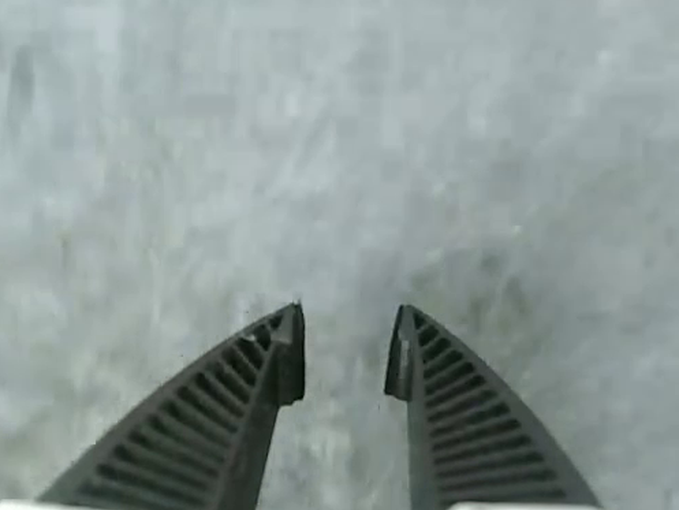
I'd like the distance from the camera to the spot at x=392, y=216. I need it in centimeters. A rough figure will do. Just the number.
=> 23
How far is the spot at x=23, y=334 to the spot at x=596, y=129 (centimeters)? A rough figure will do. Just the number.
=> 22
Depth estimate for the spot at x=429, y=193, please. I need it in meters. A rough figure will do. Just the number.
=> 0.24
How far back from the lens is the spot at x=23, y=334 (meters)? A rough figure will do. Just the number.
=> 0.20
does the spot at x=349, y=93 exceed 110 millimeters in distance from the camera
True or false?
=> True
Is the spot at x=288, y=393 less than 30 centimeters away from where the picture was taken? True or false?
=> True
